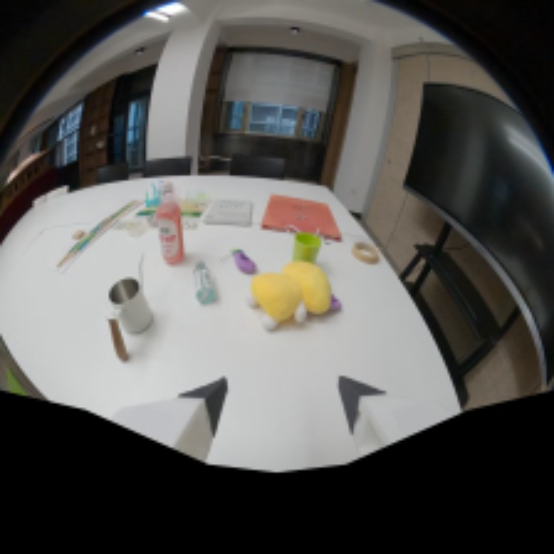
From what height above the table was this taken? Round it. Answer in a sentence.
It's 0.34 metres up.
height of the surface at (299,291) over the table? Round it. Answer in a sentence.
Its height is 0.07 metres.
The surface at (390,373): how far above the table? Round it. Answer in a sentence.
Its height is 0.00 metres.
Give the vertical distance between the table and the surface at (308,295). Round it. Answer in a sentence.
Its height is 0.06 metres.
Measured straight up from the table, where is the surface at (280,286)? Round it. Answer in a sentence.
It's 0.08 metres up.
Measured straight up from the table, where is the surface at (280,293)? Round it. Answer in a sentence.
It's 0.08 metres up.
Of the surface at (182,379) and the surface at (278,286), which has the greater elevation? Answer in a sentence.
It's the surface at (278,286).
